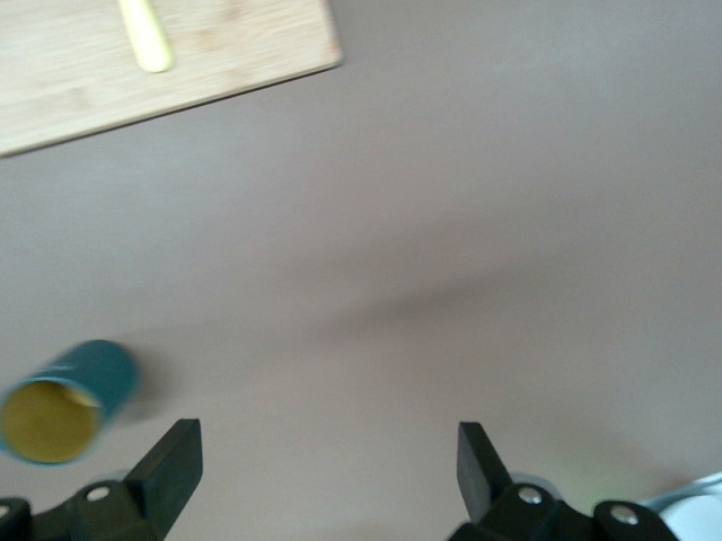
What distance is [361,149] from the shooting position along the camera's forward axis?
44.4 centimetres

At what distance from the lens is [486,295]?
49.7 cm

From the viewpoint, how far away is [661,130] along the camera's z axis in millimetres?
488

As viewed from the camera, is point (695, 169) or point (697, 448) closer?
point (695, 169)

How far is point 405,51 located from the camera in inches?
16.99

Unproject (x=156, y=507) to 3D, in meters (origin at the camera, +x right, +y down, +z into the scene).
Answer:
(-0.056, 0.064, 0.116)

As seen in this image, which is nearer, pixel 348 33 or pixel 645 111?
pixel 348 33

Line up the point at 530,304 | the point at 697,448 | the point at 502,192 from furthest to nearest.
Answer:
the point at 697,448 > the point at 530,304 > the point at 502,192

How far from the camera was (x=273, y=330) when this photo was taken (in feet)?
1.54

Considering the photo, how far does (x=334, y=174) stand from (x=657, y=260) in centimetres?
40.0

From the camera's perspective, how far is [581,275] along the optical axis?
51.0 centimetres

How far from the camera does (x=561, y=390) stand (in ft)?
1.76

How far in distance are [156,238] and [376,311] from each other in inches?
9.38

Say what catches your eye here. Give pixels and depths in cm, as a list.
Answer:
- wooden cutting board (227, 56): 40.0 cm

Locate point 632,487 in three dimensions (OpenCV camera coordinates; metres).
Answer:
(0.364, 0.292, 0.586)

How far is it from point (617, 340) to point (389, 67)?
421 millimetres

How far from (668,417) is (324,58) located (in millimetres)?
613

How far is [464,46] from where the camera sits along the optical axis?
43.9 centimetres
